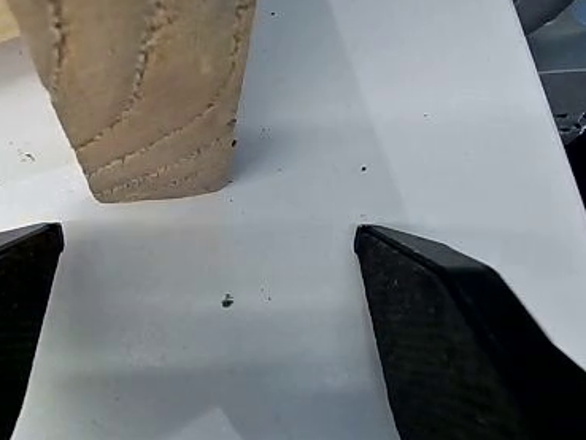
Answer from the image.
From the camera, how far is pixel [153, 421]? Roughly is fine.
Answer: 9 cm
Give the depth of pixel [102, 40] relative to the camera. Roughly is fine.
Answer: 6 cm
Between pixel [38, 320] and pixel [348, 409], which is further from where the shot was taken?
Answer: Pixel [348, 409]
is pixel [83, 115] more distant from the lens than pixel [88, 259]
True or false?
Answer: False
